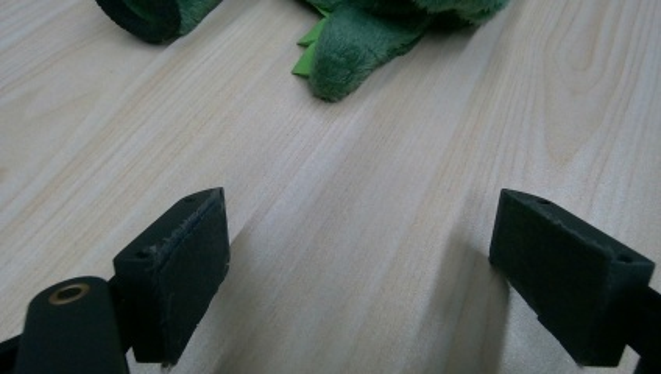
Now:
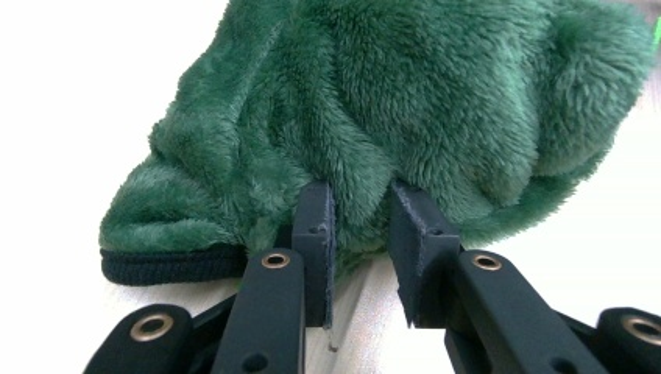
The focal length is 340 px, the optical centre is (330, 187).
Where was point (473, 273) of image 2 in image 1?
on the gripper
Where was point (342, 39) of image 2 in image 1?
out of view
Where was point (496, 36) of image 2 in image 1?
out of view
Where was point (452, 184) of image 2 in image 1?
out of view
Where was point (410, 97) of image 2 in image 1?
out of view
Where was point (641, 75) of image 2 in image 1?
out of view
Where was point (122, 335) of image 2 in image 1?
on the gripper
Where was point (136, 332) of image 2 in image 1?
on the gripper
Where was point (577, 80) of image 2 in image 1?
out of view
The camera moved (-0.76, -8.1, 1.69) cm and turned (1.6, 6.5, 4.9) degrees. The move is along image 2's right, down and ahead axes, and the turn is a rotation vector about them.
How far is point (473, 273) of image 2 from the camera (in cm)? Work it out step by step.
Match in image 1: it moves with the camera, so can't triangulate
Depth by eye: about 6.7 cm
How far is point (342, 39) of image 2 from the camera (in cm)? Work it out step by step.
Match in image 1: out of view, so can't triangulate
Depth by eye: about 8.8 cm
